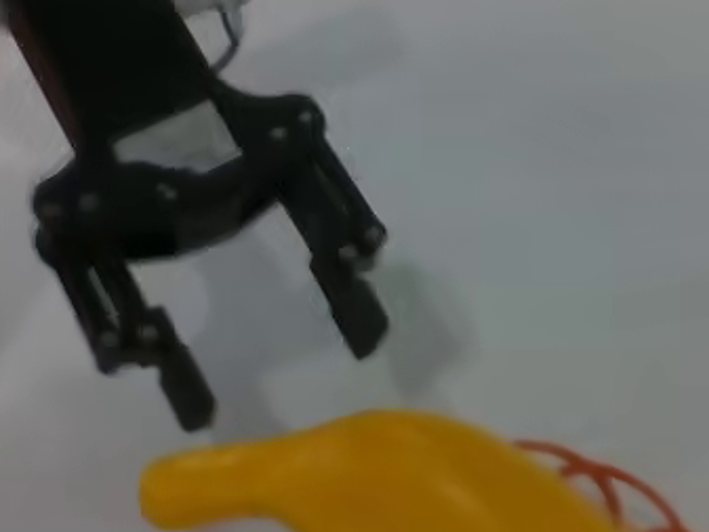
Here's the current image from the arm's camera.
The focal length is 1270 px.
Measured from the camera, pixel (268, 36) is 59.2 centimetres away.
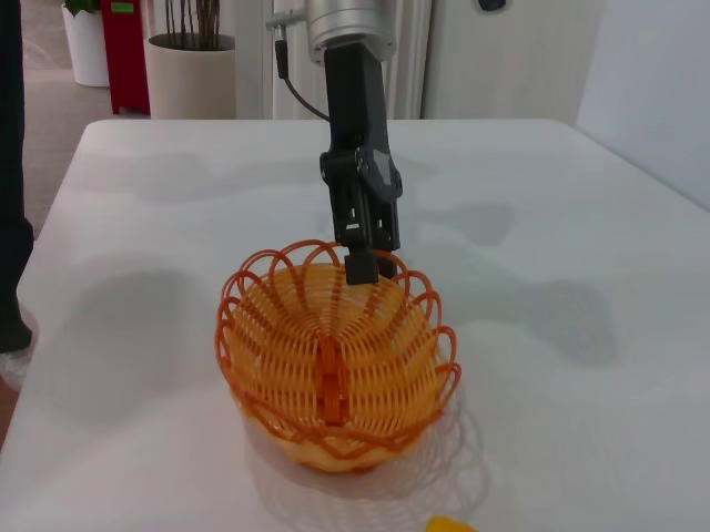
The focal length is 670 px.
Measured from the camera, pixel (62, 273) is 47.8 centimetres away.
